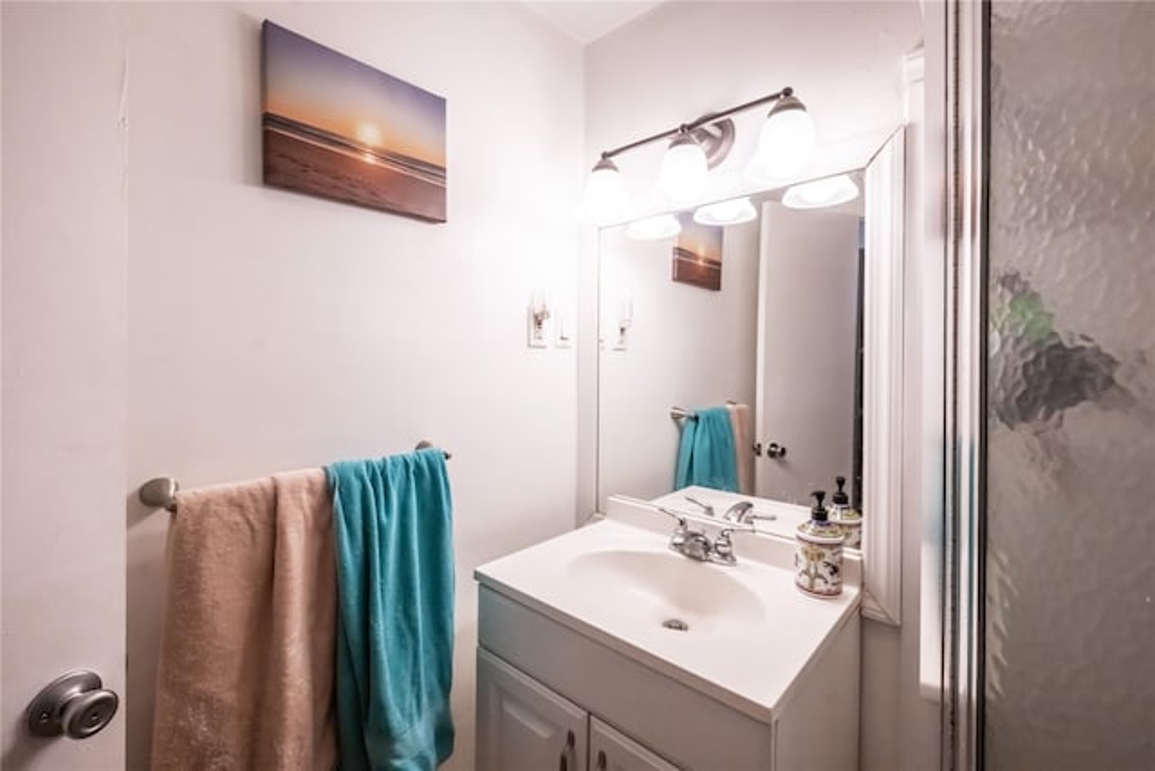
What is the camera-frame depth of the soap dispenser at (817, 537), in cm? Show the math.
Edge pixels: (820, 490), (820, 597)
Actual size across the view ≈ 22.5 cm
Size in pixels = 597 - 490 = 107 px
Focal length ≈ 460 px
Distance from the camera = focal length * actual size / size in pixels = 460 * 22.5 / 107 = 96.7 cm
